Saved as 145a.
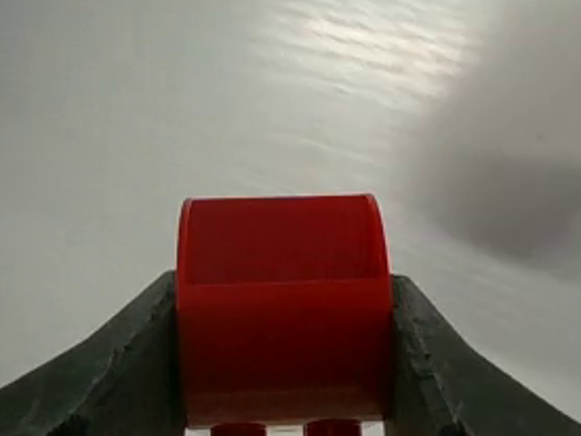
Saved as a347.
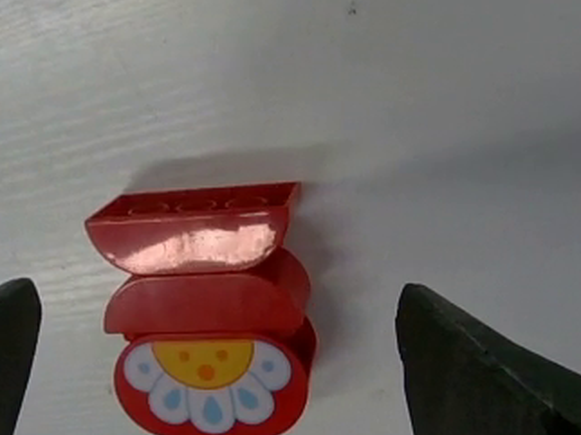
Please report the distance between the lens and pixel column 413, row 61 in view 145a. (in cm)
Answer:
about 18.9 cm
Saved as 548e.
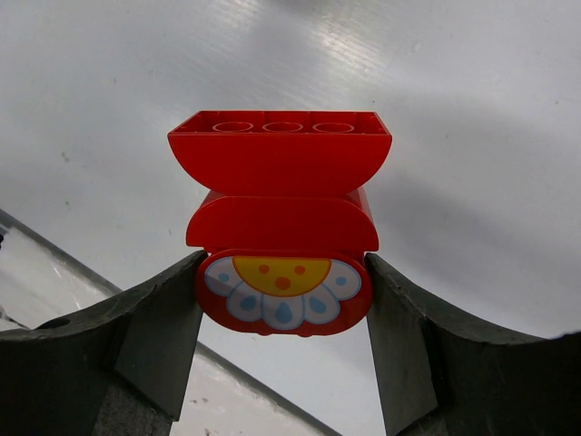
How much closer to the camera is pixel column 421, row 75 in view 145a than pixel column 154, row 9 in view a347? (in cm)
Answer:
3.4 cm
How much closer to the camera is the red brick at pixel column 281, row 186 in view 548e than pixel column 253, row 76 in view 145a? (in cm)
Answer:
11.0 cm
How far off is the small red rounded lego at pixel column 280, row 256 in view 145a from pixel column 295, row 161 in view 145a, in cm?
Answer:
about 8.8 cm
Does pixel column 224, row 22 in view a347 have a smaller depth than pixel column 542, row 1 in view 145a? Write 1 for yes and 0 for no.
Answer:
0
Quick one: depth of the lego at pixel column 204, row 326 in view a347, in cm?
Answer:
about 21.7 cm
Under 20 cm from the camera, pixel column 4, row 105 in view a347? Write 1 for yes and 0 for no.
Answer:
0
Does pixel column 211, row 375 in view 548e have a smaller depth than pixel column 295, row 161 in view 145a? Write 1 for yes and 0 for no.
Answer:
0
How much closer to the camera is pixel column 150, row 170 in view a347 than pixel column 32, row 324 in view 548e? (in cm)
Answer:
11.3 cm
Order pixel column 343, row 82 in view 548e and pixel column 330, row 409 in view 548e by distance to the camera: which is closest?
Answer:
pixel column 343, row 82 in view 548e
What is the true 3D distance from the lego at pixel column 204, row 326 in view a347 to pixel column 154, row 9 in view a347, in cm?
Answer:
about 10.1 cm
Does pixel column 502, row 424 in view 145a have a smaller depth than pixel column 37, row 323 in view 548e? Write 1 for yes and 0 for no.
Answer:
1
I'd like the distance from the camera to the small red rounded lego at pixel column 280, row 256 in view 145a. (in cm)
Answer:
about 13.3 cm
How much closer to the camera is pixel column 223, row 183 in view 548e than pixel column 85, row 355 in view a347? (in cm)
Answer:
15.5 cm
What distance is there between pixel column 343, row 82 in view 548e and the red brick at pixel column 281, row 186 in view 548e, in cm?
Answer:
about 15.3 cm
